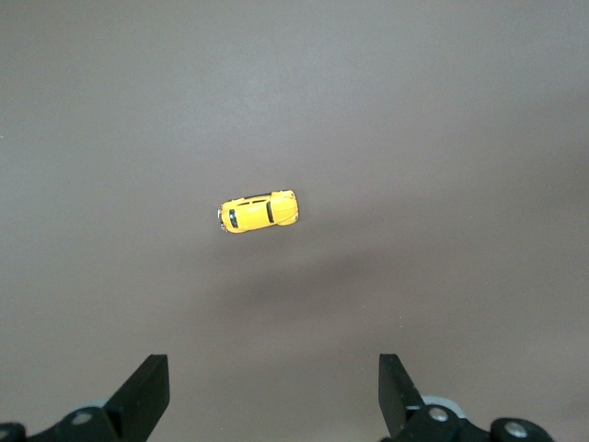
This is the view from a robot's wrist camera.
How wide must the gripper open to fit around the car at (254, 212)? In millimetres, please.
45 mm
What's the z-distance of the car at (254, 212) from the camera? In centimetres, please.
47.1 cm
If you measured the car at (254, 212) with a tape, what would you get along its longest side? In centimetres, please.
10.8 cm
